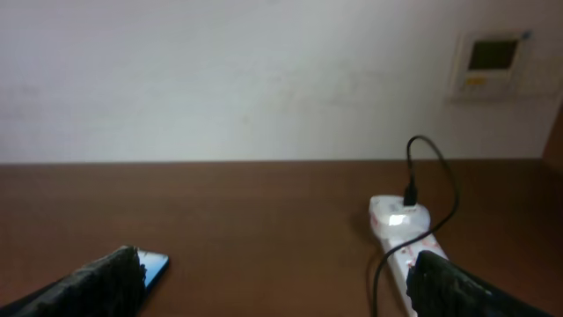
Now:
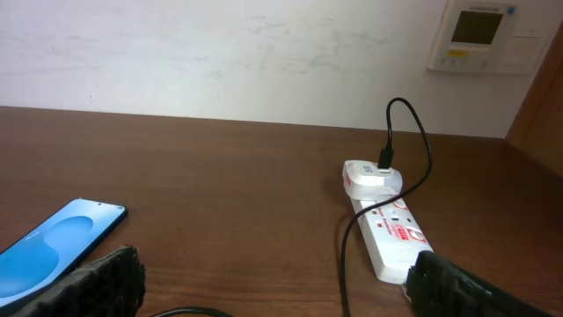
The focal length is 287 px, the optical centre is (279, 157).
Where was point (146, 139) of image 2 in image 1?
[182, 186]
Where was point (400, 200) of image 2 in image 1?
[430, 236]
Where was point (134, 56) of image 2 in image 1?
[168, 111]
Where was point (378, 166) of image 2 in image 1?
[404, 204]
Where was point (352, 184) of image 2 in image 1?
[379, 224]
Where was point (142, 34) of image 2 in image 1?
[175, 91]
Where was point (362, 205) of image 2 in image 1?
[391, 244]
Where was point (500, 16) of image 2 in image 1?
[516, 41]
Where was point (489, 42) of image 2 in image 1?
[508, 67]
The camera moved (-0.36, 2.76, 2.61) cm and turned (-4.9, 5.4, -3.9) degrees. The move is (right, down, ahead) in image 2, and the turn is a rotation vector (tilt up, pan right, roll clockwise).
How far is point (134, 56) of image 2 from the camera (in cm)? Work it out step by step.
Same point in image 1: (168, 111)
Lens distortion: small
With the camera's turn undone = (168, 111) rotated by (4.9, -5.4, 3.9) degrees = (138, 74)
Disparity in y = 74 - 56 = 18 px
Pixels from centre = 74 - 157 = -83 px
Depth = (focal length * move down - pixels from centre * move ahead) / disparity = (287 * 2.76 - (-83) * 2.61) / 18 = (792.12 - (-216.63)) / 18 = 1008.75 / 18 = 56.0 cm
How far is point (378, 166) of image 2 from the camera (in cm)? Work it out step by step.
Same point in image 1: (404, 204)
Lens distortion: small
With the camera's turn undone = (404, 204) rotated by (4.9, -5.4, 3.9) degrees = (369, 185)
Disparity in y = 185 - 166 = 19 px
Pixels from centre = 185 - 157 = 28 px
Depth = (focal length * move down - pixels from centre * move ahead) / disparity = (287 * 2.76 - 28 * 2.61) / 19 = (792.12 - 73.08) / 19 = 719.04 / 19 = 37.8 cm
